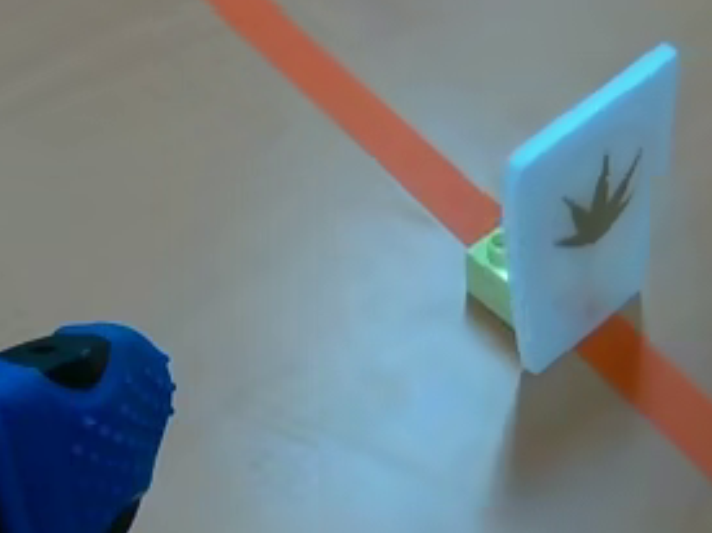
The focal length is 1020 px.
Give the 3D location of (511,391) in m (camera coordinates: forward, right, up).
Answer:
(0.289, 0.045, -0.036)

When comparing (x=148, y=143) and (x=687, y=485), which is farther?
(x=148, y=143)

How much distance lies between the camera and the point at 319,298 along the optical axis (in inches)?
12.27

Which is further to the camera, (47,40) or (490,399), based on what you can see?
(47,40)

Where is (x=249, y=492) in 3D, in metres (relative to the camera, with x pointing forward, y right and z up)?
(0.276, -0.028, -0.061)

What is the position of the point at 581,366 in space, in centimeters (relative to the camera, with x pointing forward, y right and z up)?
(29.2, 6.6, -2.9)

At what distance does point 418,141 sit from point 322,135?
32 millimetres

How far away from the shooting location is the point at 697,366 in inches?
11.39

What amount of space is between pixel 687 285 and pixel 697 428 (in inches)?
1.95

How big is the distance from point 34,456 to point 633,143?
0.19 metres

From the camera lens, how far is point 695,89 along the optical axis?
355 mm

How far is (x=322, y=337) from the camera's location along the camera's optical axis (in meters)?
0.30

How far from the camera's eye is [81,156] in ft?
1.15

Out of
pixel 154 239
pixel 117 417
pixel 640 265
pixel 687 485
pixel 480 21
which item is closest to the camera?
pixel 117 417

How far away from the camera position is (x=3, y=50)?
0.38m

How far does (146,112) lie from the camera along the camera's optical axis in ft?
1.19

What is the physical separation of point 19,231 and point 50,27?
0.306 ft

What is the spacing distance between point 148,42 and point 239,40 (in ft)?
0.10

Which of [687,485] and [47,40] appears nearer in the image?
[687,485]

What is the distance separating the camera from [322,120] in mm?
355

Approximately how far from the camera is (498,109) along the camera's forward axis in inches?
13.92

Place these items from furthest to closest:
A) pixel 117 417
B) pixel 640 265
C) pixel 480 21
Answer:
pixel 480 21 > pixel 640 265 > pixel 117 417
